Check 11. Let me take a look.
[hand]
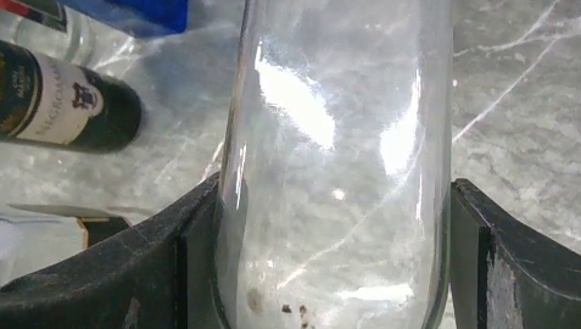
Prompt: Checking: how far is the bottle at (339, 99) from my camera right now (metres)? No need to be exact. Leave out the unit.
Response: 0.12

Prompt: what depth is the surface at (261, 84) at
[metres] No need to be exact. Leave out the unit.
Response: 0.13

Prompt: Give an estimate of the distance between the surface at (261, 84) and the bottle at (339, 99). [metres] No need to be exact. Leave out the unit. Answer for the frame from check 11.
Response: 0.02

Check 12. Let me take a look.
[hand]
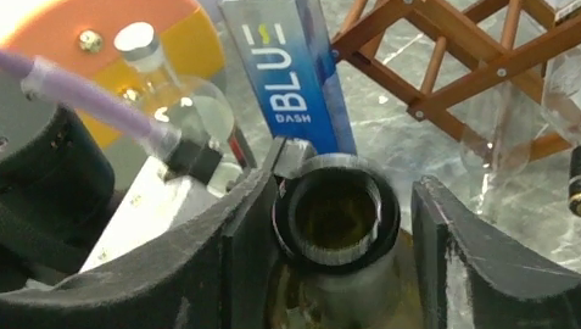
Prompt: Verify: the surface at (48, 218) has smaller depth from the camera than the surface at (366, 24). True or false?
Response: true

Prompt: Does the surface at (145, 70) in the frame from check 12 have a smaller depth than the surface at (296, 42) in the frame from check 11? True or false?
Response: false

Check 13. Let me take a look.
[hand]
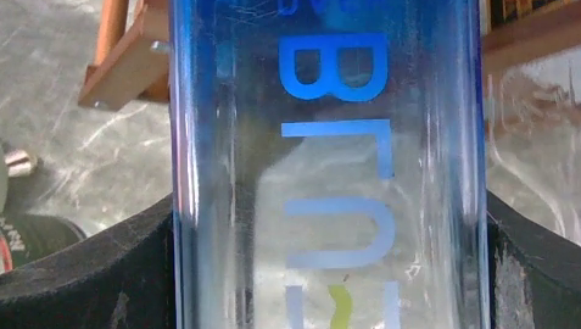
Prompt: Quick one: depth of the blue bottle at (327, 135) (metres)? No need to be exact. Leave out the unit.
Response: 0.10

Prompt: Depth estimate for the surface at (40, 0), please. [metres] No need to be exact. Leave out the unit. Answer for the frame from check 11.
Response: 0.49

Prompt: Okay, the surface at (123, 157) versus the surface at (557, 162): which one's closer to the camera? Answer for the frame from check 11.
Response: surface at (557, 162)

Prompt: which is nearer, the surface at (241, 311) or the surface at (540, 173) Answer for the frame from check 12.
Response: surface at (241, 311)

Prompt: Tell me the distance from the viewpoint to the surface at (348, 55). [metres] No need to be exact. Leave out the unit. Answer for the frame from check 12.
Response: 0.49

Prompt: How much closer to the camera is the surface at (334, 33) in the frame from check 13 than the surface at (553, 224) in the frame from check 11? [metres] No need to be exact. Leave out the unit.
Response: 0.28

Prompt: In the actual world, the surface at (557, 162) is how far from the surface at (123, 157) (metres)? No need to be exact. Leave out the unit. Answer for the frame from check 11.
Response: 0.38

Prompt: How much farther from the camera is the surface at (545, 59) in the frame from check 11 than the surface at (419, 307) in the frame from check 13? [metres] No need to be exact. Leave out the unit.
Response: 0.29

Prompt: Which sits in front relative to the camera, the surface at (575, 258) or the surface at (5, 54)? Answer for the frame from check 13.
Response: surface at (575, 258)

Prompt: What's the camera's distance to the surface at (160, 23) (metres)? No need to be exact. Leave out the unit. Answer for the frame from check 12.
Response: 0.54

